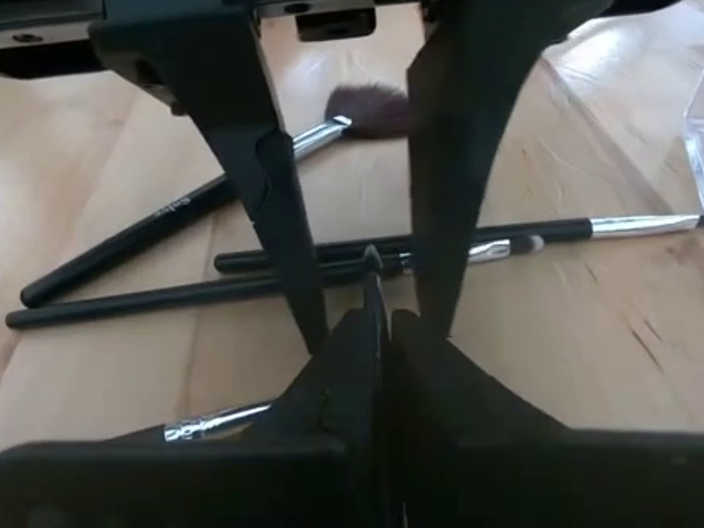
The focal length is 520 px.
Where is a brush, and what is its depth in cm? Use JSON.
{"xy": [365, 108], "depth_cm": 20.7}
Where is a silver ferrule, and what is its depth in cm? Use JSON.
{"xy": [614, 227], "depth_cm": 14.6}
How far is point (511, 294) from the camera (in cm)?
13.3
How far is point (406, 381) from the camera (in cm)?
8.0
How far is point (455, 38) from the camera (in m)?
0.10
